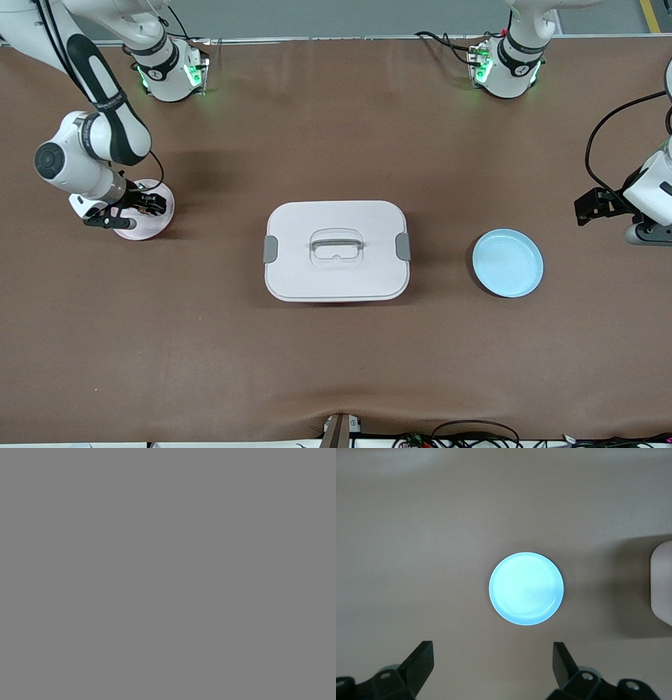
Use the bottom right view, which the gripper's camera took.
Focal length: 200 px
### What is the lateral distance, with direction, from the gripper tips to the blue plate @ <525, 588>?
Right by 6 centimeters

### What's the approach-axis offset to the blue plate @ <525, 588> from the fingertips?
35 centimeters

